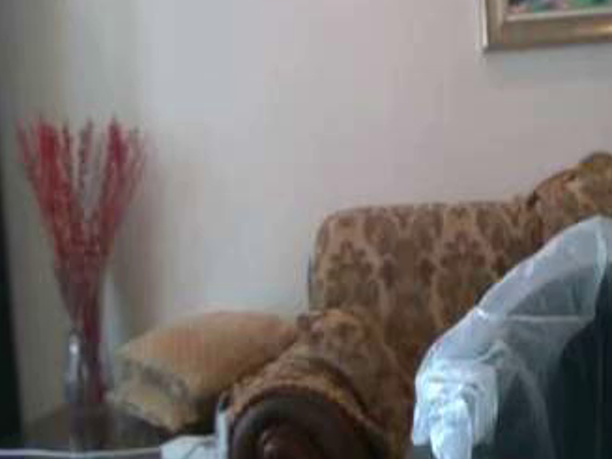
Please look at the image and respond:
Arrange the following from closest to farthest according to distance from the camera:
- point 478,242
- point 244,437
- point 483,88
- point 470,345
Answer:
point 470,345 → point 244,437 → point 478,242 → point 483,88

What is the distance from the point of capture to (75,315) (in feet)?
7.247

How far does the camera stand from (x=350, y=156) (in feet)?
7.458

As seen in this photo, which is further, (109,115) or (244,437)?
(109,115)

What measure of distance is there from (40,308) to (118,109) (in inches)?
24.63

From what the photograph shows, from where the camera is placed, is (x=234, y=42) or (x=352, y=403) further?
(x=234, y=42)

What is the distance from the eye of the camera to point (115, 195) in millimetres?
2327

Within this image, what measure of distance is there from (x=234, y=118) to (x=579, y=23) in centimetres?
130.3

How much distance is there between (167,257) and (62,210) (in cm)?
36.0

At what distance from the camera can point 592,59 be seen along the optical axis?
84.04 inches

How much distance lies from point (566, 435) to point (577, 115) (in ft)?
7.058

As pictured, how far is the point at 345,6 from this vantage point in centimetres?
228.1

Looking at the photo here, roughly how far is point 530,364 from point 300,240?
2.085 meters

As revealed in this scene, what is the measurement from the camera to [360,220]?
78.46 inches

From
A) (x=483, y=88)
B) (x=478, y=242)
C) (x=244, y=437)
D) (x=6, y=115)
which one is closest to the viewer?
(x=244, y=437)

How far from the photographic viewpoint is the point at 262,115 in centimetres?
233.0

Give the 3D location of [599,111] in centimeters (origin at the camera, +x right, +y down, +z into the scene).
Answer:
(108.9, -33.4, 212.7)

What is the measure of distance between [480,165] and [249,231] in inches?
34.26

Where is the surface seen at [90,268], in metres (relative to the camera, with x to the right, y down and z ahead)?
(-0.712, 0.103, 2.240)

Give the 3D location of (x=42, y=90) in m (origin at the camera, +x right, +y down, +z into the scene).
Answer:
(-0.946, -0.379, 2.473)

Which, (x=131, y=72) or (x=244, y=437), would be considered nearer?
(x=244, y=437)

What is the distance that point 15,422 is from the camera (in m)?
2.429

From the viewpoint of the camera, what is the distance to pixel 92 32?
244.3cm
